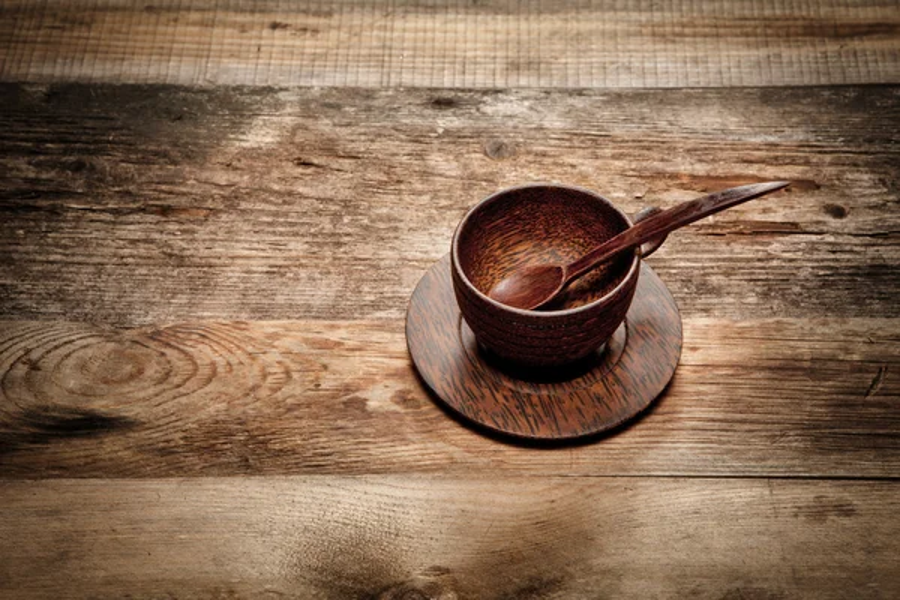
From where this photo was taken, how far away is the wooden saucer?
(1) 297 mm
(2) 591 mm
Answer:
2
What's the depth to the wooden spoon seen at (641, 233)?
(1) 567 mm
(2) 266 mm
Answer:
1
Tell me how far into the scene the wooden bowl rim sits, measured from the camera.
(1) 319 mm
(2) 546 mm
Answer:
2
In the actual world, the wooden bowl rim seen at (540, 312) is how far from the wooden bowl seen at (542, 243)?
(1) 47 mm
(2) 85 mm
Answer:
2
